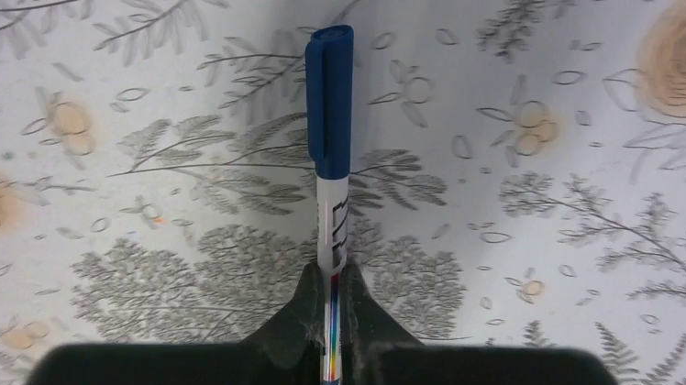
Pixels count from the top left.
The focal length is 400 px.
Prompt: Give the true size of the small blue cap at (330, 46) along its longest axis. Answer in millimeters. Reply in plain English.
Response: It measures roughly 42 mm.

Prompt: check: width of the small blue cap at (330, 46) < 30 mm? Reply YES or NO.
Response: YES

Prompt: How far back from the lens is the small blue cap at (330, 46) in millimeters? Reply in plain English.
Response: Roughly 104 mm.

